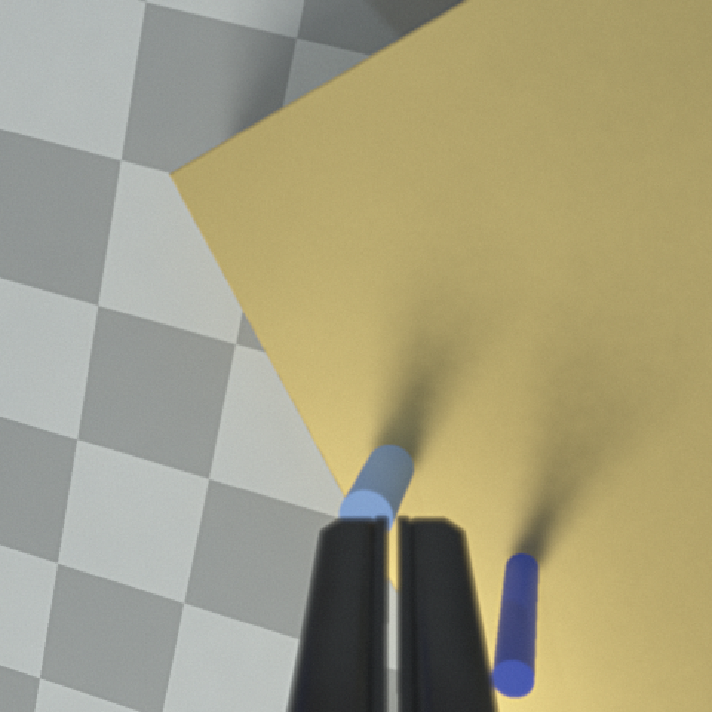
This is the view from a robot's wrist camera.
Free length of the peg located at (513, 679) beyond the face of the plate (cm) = 3.5
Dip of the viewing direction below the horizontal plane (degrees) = 72
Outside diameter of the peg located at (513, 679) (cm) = 0.6
